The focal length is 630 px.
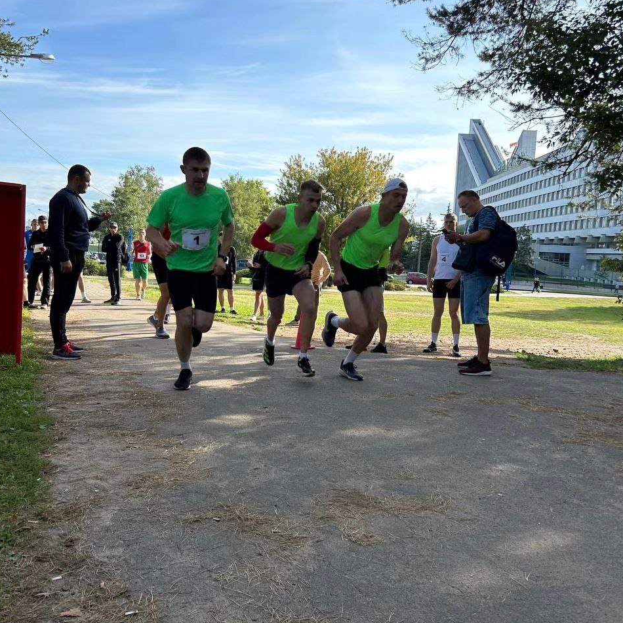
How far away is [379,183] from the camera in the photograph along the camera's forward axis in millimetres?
48015

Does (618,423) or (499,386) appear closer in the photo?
(618,423)

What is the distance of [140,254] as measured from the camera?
17.2 metres

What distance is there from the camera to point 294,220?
20.8 ft

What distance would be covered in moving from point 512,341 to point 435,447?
32.7ft

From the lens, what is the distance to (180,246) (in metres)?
5.61

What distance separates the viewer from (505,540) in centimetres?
283

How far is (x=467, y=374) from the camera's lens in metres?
7.23

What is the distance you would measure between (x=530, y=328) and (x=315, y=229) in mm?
12990

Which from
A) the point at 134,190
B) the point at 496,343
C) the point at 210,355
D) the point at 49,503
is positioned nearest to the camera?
the point at 49,503

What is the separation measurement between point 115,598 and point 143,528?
57 cm

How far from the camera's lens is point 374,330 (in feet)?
21.9

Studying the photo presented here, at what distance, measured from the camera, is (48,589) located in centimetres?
225

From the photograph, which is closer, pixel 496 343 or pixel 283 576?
pixel 283 576

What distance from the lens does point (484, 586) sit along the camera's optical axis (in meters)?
2.41

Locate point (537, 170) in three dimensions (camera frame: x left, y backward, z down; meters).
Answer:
(-3.99, -11.07, -2.50)

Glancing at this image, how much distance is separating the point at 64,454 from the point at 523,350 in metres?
8.68

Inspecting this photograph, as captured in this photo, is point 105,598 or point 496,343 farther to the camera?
point 496,343

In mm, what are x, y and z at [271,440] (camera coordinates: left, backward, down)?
(269, -4189, 860)

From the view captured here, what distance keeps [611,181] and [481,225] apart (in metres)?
3.59

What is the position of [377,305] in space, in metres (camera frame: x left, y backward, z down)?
(-0.68, -6.49, -0.06)

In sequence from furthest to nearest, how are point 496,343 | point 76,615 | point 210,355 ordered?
1. point 496,343
2. point 210,355
3. point 76,615

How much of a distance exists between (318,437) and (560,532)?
5.80ft
